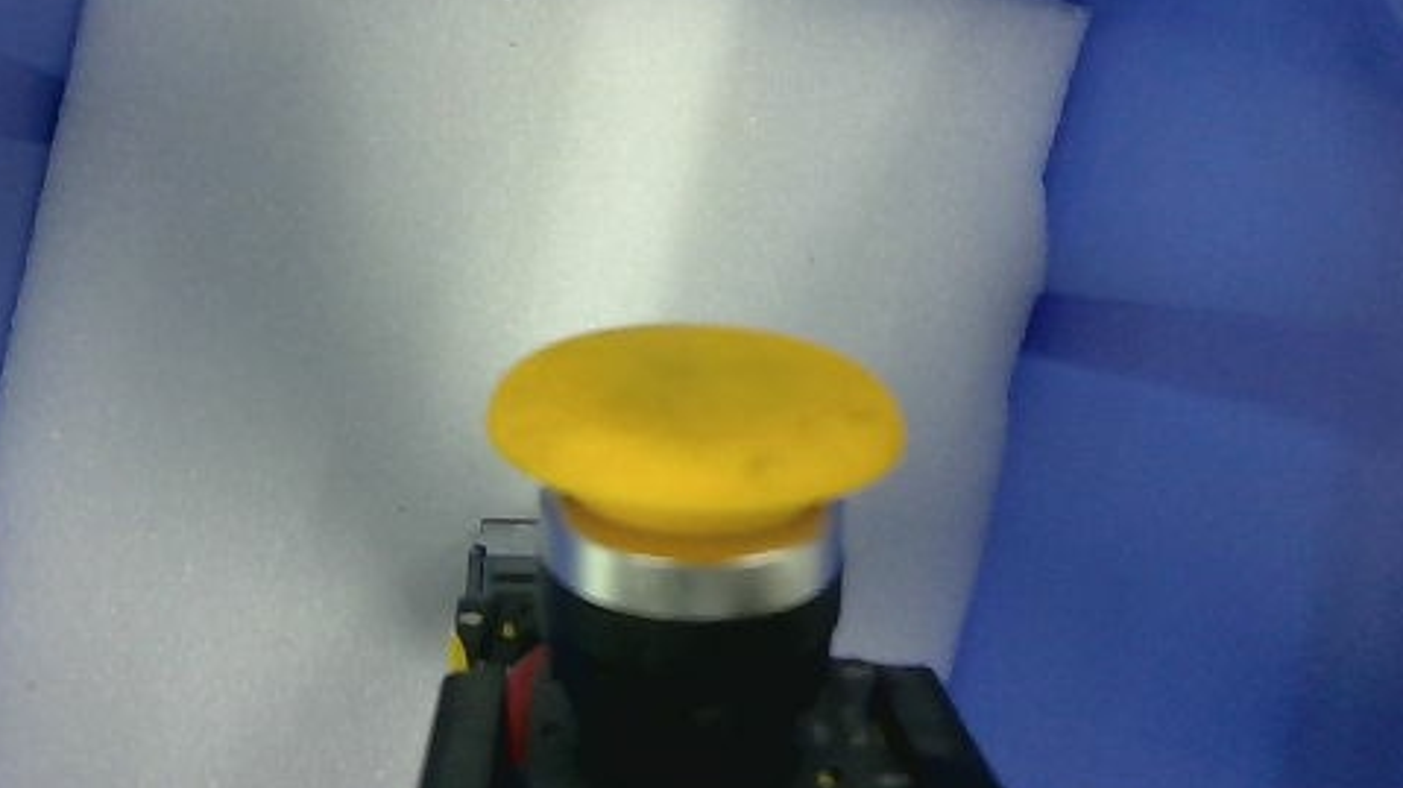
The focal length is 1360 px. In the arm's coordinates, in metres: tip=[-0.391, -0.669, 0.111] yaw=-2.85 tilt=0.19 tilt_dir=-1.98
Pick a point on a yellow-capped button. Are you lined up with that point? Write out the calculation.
Yellow-capped button: pixel (680, 432)
Where the gripper would land: (686, 748)
Offset right in the picture: about -0.004 m
Offset up in the picture: about 0.039 m
Picture right, in the arm's axes = (cos(yaw), sin(yaw)) = (cos(-2.85), sin(-2.85)) = (-0.958, -0.287)
Picture up, in the arm's axes = (-sin(yaw), cos(yaw)) = (0.287, -0.958)
Move = offset right * picture right + offset up * picture up = -0.004 * (-0.958, -0.287) + 0.039 * (0.287, -0.958) = (0.015, -0.036) m
Target = tip + move = (-0.391, -0.669) + (0.015, -0.036) = (-0.376, -0.705) m
Length of the move = sqrt(0.015^2 + (-0.036)^2) = 0.039 m
Lined up (within 0.02 m)? 0.039 >= 0.02, so no
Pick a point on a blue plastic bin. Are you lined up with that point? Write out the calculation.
Blue plastic bin: pixel (1240, 637)
Where the gripper would land: (686, 748)
Offset right in the picture: about 0.075 m
Offset up in the picture: about 0.007 m
Picture right, in the arm's axes = (cos(yaw), sin(yaw)) = (cos(-2.85), sin(-2.85)) = (-0.958, -0.287)
Picture up, in the arm's axes = (-sin(yaw), cos(yaw)) = (0.287, -0.958)
Move = offset right * picture right + offset up * picture up = 0.075 * (-0.958, -0.287) + 0.007 * (0.287, -0.958) = (-0.070, -0.028) m
Target = tip + move = (-0.391, -0.669) + (-0.070, -0.028) = (-0.461, -0.697) m
Length of the move = sqrt((-0.070)^2 + (-0.028)^2) = 0.075 m
Lined up (within 0.02 m)? 0.075 >= 0.02, so no
